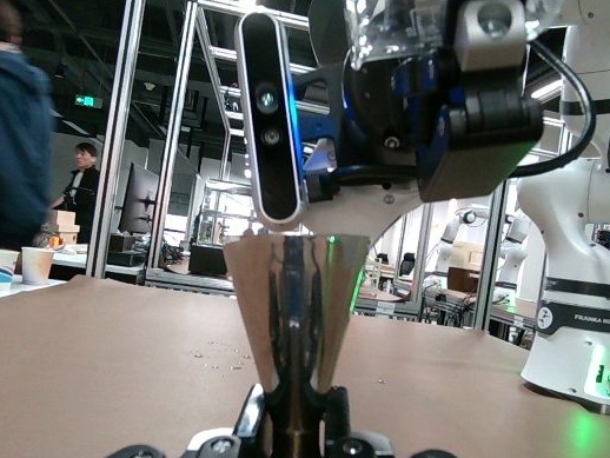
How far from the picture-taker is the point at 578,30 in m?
0.651

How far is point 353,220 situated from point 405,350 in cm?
74.7

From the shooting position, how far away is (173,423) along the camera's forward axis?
41.3 cm

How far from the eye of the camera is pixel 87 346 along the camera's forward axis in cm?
62.9

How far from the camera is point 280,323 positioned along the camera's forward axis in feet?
0.421

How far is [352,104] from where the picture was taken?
0.213m

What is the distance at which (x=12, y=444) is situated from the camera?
33.7 centimetres

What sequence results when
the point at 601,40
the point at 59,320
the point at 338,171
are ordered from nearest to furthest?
the point at 338,171 < the point at 601,40 < the point at 59,320

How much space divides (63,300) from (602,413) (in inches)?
38.50

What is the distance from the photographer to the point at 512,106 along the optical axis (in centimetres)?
16.8

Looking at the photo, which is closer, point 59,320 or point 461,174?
point 461,174

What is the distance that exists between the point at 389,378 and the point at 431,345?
1.221 ft

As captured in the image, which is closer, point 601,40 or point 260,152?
point 260,152

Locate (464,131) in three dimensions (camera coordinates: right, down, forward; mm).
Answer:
(60, -36, 170)

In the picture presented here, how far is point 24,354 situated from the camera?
0.551 metres

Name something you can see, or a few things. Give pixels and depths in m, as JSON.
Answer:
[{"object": "cup", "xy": [399, 17], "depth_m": 0.183}, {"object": "jigger", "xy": [299, 304], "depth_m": 0.127}]

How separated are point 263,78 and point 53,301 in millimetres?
881

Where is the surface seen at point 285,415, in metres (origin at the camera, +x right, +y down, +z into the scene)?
(-0.006, 0.056, 0.135)
